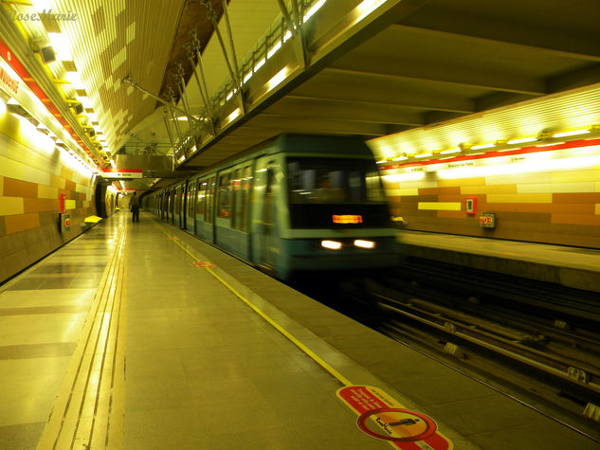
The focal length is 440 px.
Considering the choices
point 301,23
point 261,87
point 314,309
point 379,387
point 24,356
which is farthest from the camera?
point 261,87

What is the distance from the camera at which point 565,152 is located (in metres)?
12.1

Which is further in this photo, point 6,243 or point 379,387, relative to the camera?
point 6,243

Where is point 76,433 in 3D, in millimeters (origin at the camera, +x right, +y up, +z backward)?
(-1365, -1272, -2701)

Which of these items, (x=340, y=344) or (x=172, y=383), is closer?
(x=172, y=383)

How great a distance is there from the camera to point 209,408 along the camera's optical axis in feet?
10.0

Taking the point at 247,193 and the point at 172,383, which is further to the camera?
the point at 247,193

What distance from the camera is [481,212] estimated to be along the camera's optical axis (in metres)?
15.1

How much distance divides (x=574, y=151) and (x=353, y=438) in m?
12.0

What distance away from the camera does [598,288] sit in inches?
329

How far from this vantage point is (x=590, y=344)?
6.05 metres

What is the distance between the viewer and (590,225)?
11.7 metres

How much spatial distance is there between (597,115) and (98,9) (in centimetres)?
1098

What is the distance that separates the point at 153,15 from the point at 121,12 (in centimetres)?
163

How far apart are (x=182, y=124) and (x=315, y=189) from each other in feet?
111

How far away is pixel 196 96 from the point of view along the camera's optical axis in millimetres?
28906

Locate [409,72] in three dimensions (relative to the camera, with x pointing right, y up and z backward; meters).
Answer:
(1.74, 2.44, -7.09)

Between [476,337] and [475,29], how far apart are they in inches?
169

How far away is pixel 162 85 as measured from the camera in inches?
880

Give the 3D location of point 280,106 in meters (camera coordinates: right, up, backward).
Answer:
(-0.44, 2.61, -9.75)

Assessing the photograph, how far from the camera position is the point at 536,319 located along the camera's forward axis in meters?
7.49

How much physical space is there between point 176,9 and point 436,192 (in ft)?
35.9

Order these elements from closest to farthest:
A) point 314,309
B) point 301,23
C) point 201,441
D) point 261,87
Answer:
point 201,441
point 314,309
point 301,23
point 261,87
